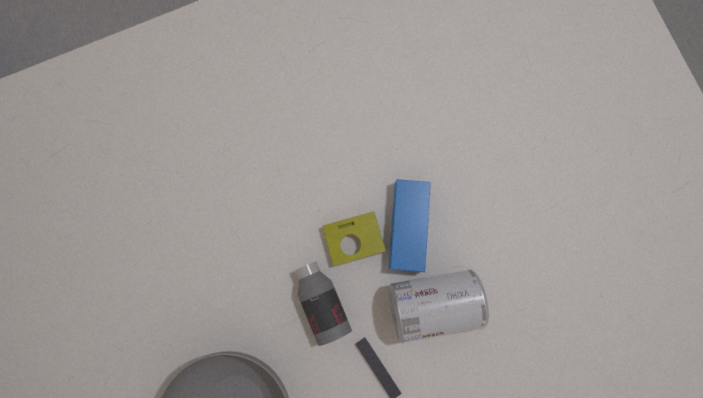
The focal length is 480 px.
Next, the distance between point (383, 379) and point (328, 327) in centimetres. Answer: 10.7 cm.
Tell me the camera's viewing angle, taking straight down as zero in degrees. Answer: 7 deg.
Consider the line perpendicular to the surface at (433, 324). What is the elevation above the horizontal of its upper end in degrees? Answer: 62 deg.
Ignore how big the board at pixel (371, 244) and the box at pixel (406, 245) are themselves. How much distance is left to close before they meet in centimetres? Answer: 0.6 cm.
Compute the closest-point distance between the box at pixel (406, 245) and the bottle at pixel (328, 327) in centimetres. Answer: 7.5 cm.
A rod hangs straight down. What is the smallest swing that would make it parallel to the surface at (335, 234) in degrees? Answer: 90 deg.
